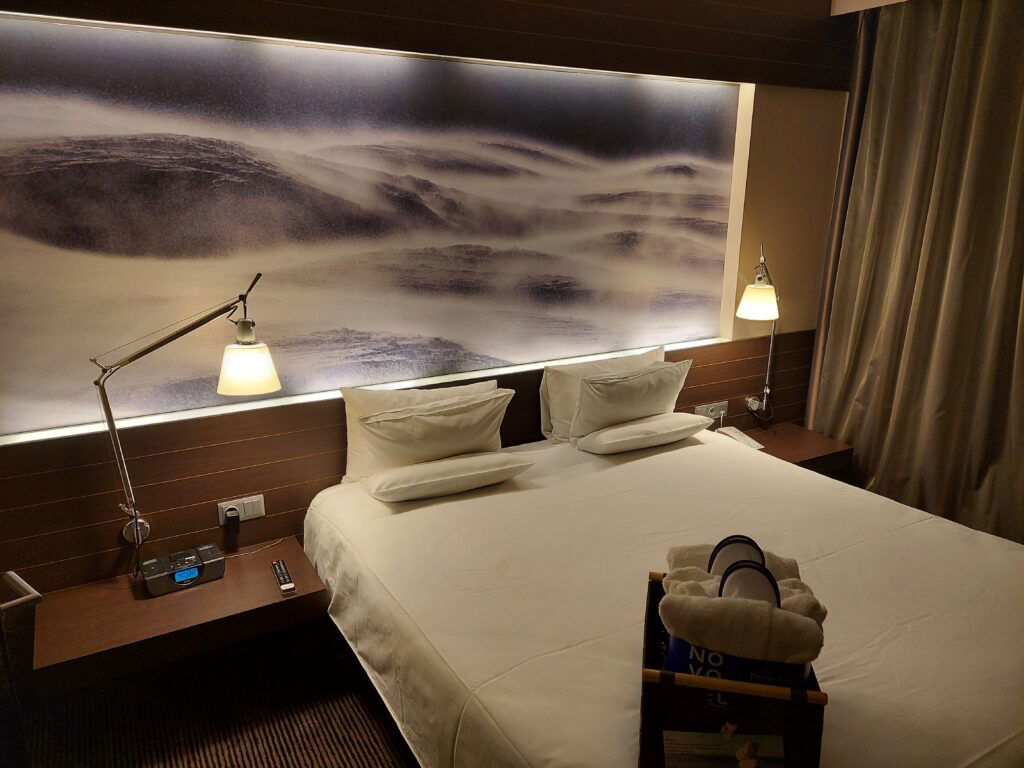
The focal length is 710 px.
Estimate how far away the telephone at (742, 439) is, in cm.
352.7
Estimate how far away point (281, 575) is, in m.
2.333
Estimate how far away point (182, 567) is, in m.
2.299
